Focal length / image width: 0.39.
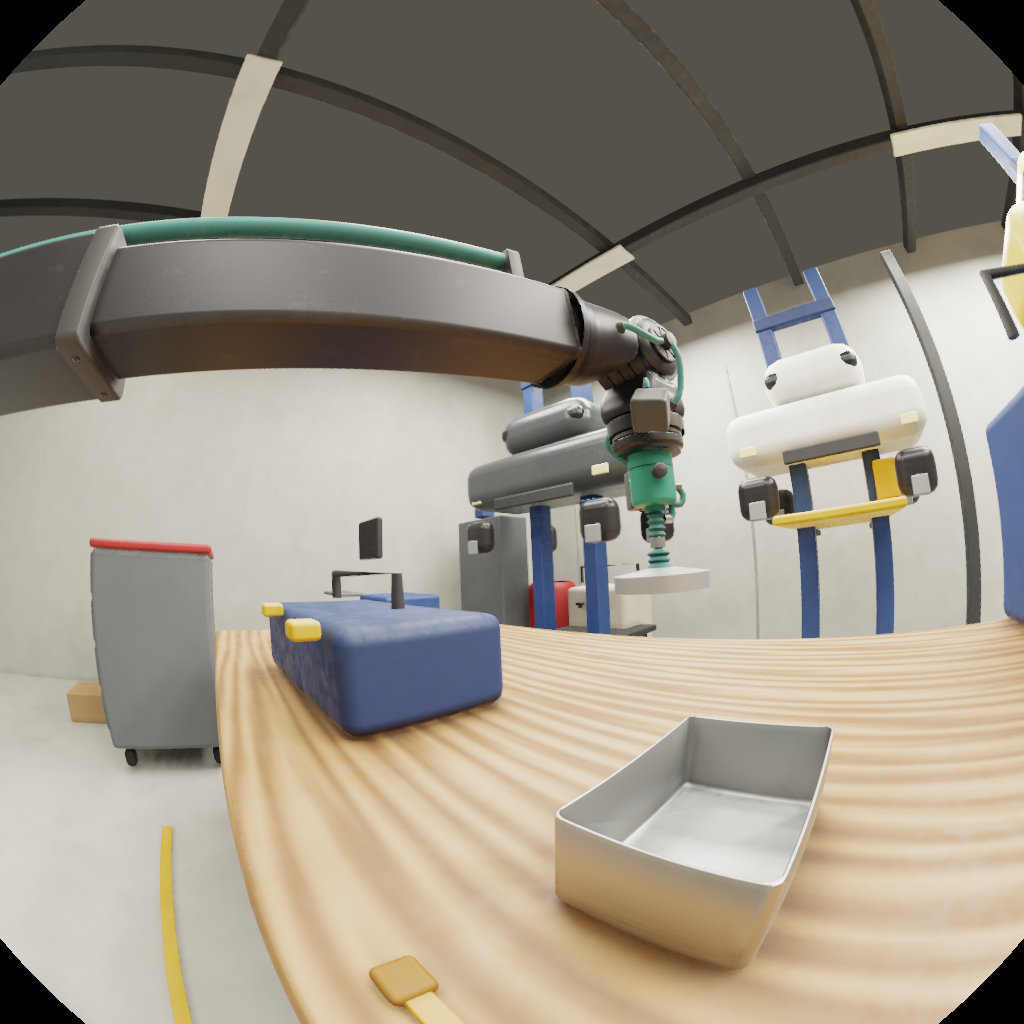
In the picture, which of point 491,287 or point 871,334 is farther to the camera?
point 871,334

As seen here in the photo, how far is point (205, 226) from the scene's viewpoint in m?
0.153

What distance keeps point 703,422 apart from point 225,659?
501.0cm

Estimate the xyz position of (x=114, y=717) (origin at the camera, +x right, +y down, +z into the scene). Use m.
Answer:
(-1.997, 1.032, 1.105)

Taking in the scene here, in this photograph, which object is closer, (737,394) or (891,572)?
(891,572)

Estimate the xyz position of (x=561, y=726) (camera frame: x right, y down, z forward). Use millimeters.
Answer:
(79, 343, 576)

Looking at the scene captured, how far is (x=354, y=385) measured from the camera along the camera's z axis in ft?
14.657

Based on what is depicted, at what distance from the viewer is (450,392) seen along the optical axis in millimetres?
5440

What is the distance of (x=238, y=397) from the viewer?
349.5 cm

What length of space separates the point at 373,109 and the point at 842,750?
11.512ft

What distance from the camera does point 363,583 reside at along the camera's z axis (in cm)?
426.0

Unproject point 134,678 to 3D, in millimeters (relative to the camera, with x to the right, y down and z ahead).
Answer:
(-1884, 831, 1244)

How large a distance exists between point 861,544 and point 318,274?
182.22 inches

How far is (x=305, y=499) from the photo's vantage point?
3.934 metres

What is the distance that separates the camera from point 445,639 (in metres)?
0.638

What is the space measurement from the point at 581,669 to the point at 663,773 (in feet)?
2.068

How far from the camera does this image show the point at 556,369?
285 millimetres

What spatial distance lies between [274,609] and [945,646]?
4.910 feet

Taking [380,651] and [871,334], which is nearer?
[380,651]

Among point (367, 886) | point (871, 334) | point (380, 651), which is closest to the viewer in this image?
point (367, 886)

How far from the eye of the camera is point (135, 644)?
129.0 cm

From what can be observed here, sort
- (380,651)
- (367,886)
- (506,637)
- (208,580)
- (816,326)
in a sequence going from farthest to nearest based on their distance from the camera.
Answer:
(816,326), (208,580), (506,637), (380,651), (367,886)

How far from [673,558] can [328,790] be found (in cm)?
488.3
